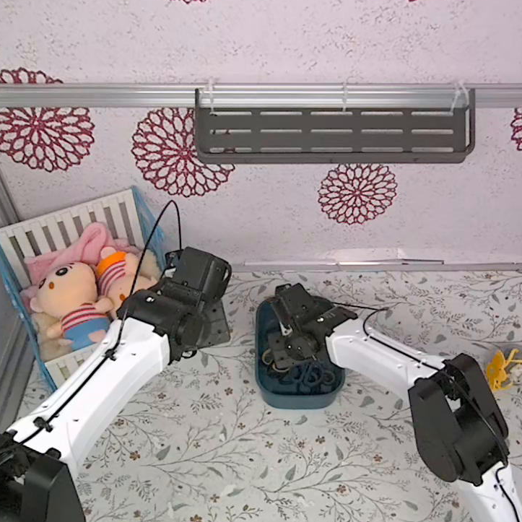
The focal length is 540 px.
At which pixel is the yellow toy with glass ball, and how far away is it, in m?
(510, 367), 0.989 m
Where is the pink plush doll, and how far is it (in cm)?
(61, 285), 98.5 cm
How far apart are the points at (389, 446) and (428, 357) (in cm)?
35.5
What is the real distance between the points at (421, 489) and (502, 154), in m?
0.686
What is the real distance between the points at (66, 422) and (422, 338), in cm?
80.9
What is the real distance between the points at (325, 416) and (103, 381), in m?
0.562
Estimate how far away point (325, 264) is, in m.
1.286
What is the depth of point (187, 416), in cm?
100.3
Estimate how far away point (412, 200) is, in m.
1.179
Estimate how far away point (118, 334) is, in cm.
55.4
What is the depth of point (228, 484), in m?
0.918
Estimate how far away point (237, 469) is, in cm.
93.4
